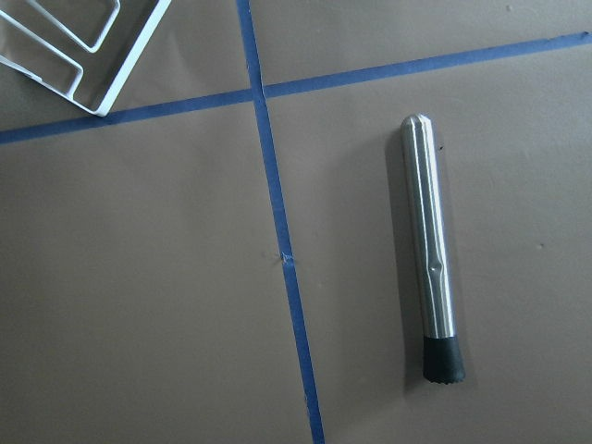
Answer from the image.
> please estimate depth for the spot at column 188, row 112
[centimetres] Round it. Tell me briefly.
The spot at column 188, row 112 is at a depth of 34cm.
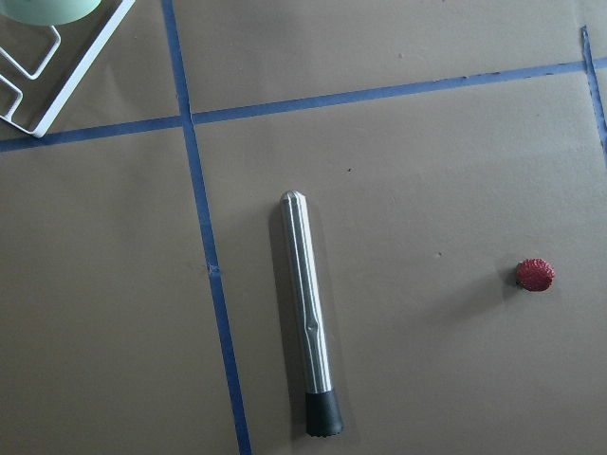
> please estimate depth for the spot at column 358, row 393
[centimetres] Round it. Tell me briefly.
The spot at column 358, row 393 is at a depth of 39cm.
